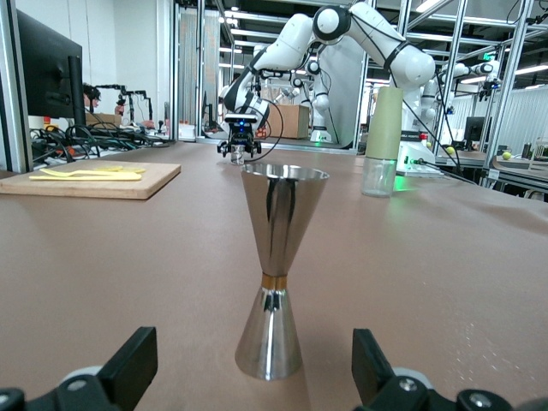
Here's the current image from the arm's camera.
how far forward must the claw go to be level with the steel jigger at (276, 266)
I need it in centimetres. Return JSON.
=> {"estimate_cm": 2.4}
